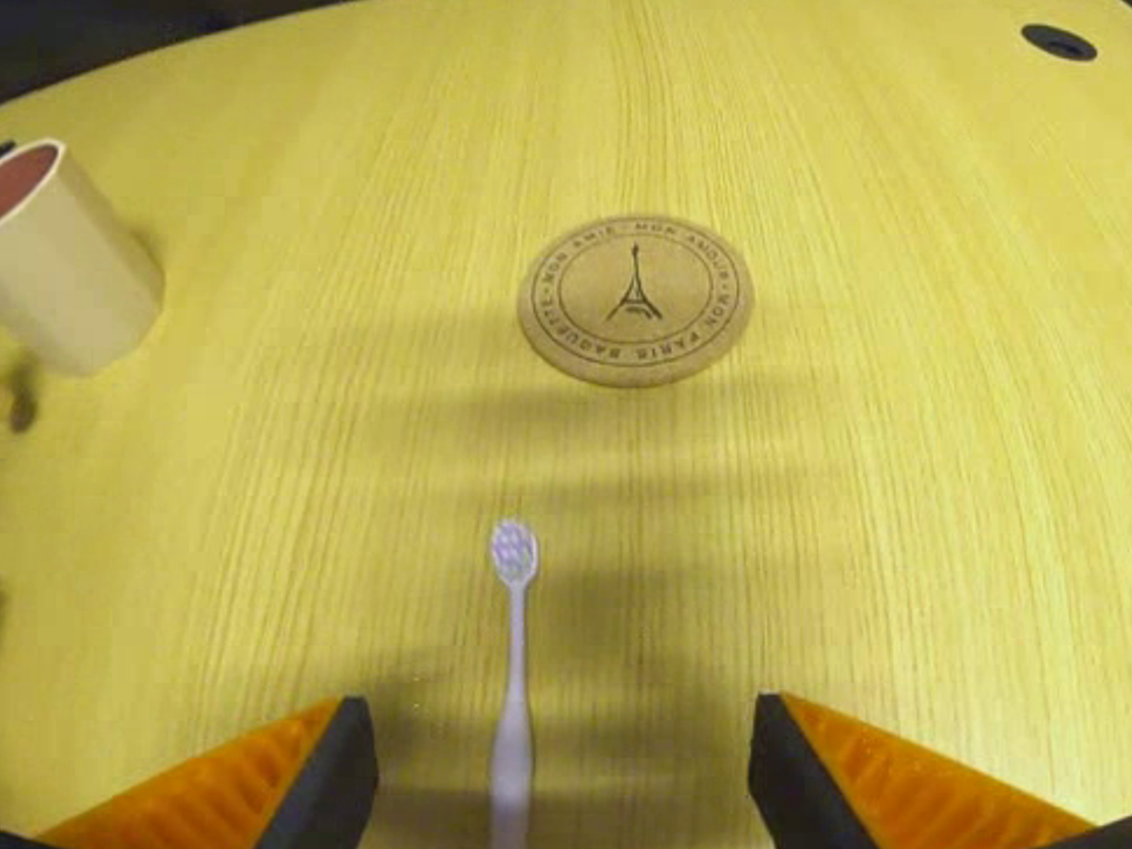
Q: I need the width of the coaster. (Unit: centimetres) Round it. Answer in JSON.
A: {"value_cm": 9}
Q: Of the coaster and the toothbrush, which one is farther from the camera? Answer in JSON.
A: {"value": "coaster"}
